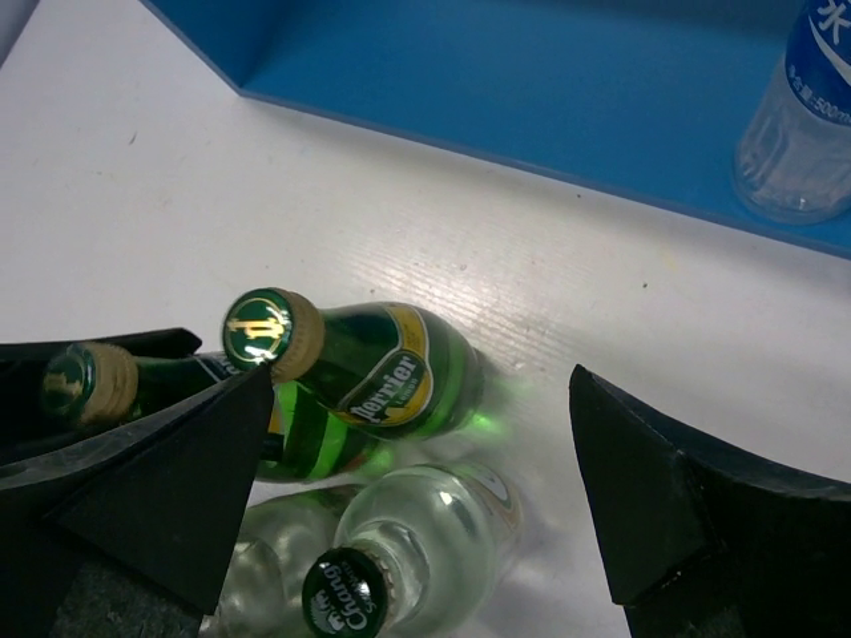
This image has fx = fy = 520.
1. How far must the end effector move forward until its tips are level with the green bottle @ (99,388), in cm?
1 centimetre.
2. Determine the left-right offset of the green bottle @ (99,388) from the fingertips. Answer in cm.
11 centimetres left.
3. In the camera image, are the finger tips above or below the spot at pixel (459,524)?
The finger tips appear above the spot at pixel (459,524) in the camera image.
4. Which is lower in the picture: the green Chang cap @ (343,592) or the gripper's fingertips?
The green Chang cap @ (343,592) is lower in the picture.
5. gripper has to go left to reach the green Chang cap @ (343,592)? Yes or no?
Yes.
